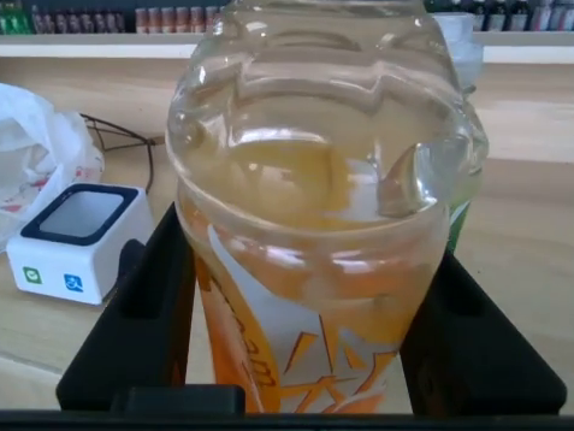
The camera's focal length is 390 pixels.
More than 320mm between the camera and the surface at 98,113? yes
More than 200mm between the camera and the surface at 570,348? yes
More than 1000mm between the camera and the surface at 546,134? no
More than 400mm between the camera and the surface at 10,130? yes
More than 1000mm between the camera and the surface at 19,186? no
More than 260mm between the camera and the surface at 530,236? yes
